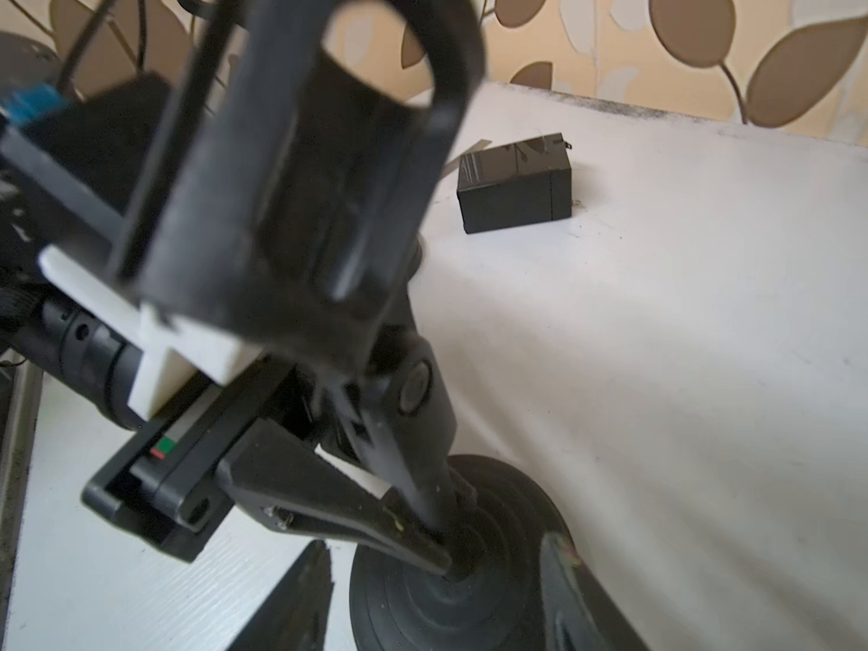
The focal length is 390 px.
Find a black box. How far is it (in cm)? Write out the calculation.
Pixel: (515, 179)
Endpoints: (457, 192), (570, 174)
Size in the image = √((570 - 457)² + (192 - 174)²) = 114 px
Actual size ≈ 9.8 cm
Distance from the camera = focal length × actual size / size in the image = 390 × 9.8 / 114 = 33.5 cm
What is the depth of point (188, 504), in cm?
11.2
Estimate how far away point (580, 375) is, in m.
0.251
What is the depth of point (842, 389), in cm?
20.8
